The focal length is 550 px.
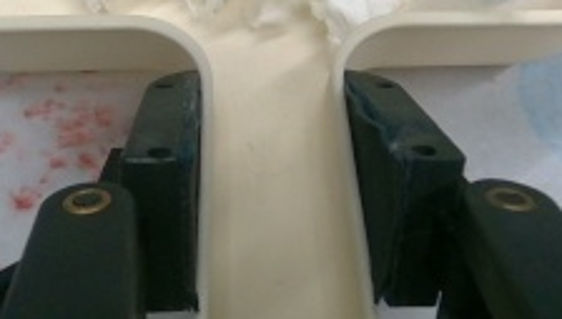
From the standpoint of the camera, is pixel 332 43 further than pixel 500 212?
Yes

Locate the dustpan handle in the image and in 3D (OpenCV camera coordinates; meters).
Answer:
[279,267], at (0.000, 0.019, 0.094)

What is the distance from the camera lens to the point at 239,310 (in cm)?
9.1

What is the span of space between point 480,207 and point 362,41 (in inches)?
1.55

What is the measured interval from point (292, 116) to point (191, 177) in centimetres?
3.3

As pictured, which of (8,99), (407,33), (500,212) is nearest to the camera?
(500,212)

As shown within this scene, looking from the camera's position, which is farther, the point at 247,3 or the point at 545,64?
the point at 545,64

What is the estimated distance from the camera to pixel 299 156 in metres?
0.102

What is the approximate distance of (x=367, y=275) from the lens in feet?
0.286

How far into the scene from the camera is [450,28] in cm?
9.8

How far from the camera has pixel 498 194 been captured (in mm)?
75

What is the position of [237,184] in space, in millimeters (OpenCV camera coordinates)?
(-8, 5, 99)

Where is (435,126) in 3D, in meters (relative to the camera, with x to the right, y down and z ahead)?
(0.023, -0.005, 0.083)

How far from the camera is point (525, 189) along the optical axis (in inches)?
3.01

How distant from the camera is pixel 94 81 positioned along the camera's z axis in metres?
0.131

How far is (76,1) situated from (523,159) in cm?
10.9

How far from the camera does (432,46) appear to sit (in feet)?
0.341

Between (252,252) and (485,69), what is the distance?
8.3cm
